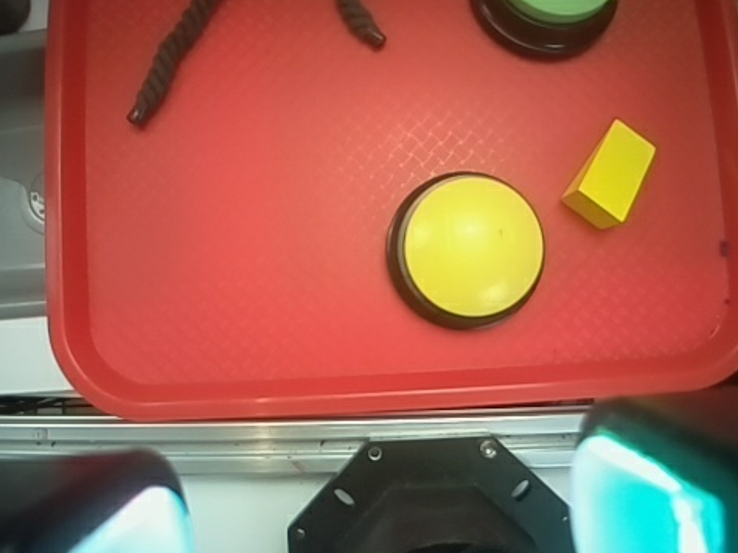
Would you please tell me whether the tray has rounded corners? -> Yes, it does.
the depth at the block at [611, 174]? Roughly is fine. -> roughly 275 millimetres
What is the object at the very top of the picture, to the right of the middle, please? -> A green button with a black base.
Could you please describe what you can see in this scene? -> A red tray with a textured surface holds several items, including round push buttons with dark bases, a small block and a dark twisted cord-like item. Below the tray there is a metal rail and a black angular plate with screws or holes in it. Blurry dark shapes with bright, bluish-green areas appear in the bottom corners, and they are probably parts of the gripper.
What's the as-the-crow-flies distance from the block at [611, 174] to the point at [620, 373]? Roughly is fine. -> roughly 110 millimetres
